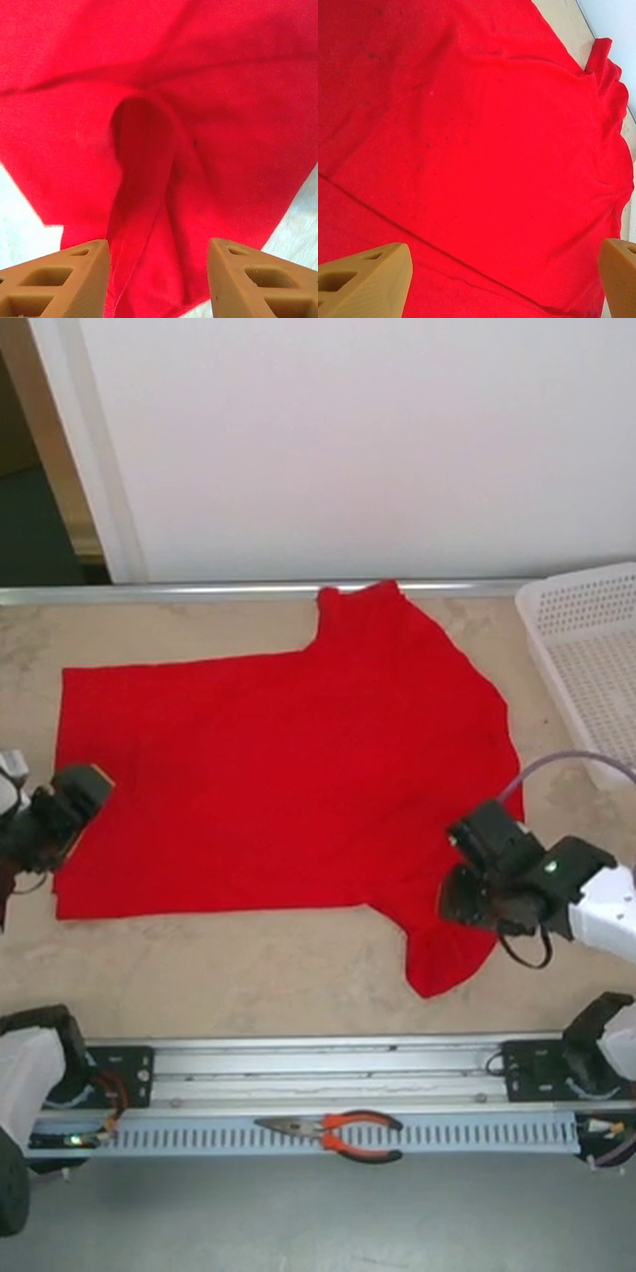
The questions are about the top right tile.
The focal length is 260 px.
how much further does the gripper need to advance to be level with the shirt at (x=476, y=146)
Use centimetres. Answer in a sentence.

Depth-wise, along the approach, the shirt at (x=476, y=146) lies in front of the fingers by 19.3 centimetres.

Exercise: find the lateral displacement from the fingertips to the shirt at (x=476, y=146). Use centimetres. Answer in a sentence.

Measured sideways from the fingers, the position of the shirt at (x=476, y=146) is 2.8 centimetres to the left.

